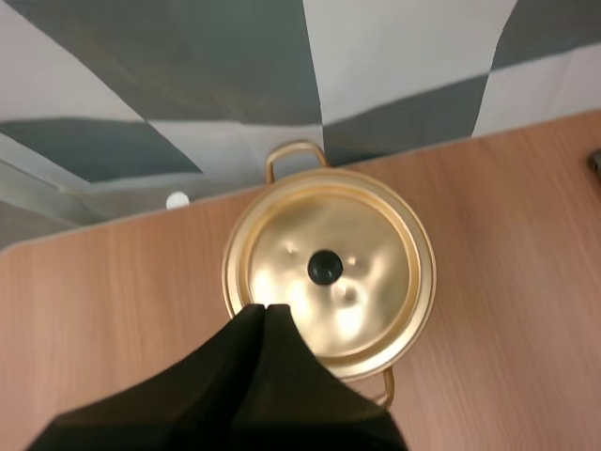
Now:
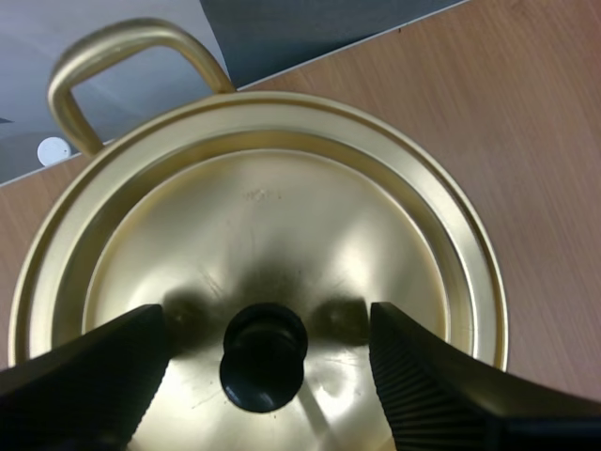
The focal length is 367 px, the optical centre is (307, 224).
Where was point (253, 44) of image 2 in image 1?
[340, 150]
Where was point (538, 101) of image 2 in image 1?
[493, 196]
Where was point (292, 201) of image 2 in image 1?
[346, 215]
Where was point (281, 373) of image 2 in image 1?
[330, 270]
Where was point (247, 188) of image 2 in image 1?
[328, 207]
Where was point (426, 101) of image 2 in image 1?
[427, 188]
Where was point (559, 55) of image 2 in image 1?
[507, 174]
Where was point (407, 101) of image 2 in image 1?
[416, 186]
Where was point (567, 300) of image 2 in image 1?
[504, 313]
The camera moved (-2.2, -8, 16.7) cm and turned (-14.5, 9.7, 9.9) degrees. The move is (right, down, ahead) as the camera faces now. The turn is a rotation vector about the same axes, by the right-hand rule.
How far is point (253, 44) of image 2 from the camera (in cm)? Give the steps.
Match in image 1: (340, 150)
Lens distortion: small
Corrected for the turn = (340, 150) rotated by (14.5, -9.7, -9.9) degrees = (255, 46)
Disparity in x = 255 - 253 = 2 px, too small to triangulate
Depth: about 17.5 cm
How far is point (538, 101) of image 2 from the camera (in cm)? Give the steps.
Match in image 1: (493, 196)
Lens distortion: small
Corrected for the turn = (493, 196) rotated by (14.5, -9.7, -9.9) degrees = (414, 77)
Disparity in x = 414 - 538 = -124 px
Pixels from centre = 414 - 307 = 107 px
Depth = (focal length * move right - pixels from centre * move ahead) / disparity = (367 * (-2.2) - 107 * 16.7) / (-124) = (-807.4 - 1786.9) / (-124) = -2594.3 / (-124) = 20.9 cm
